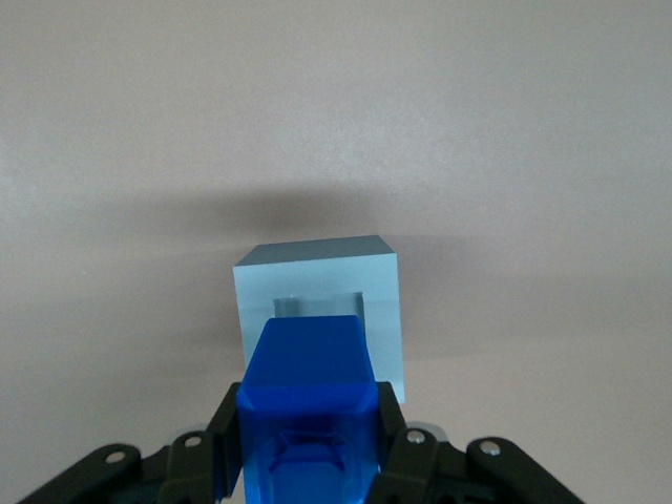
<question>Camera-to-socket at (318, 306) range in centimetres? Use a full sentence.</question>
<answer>From the viewpoint of this photo, the socket at (318, 306) is 22.6 cm away.</answer>
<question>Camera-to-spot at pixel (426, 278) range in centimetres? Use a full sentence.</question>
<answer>As far as I can tell, the spot at pixel (426, 278) is 30.4 cm from the camera.</answer>
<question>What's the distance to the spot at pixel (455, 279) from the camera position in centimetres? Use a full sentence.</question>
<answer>The spot at pixel (455, 279) is at a depth of 30.5 cm.</answer>
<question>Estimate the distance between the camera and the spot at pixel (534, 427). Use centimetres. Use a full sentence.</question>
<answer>From the viewpoint of this photo, the spot at pixel (534, 427) is 32.4 cm away.</answer>
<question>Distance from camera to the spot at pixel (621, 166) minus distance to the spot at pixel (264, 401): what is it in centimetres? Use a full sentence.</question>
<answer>The spot at pixel (621, 166) sits deeper in the scene than the spot at pixel (264, 401), by 17.0 cm.</answer>
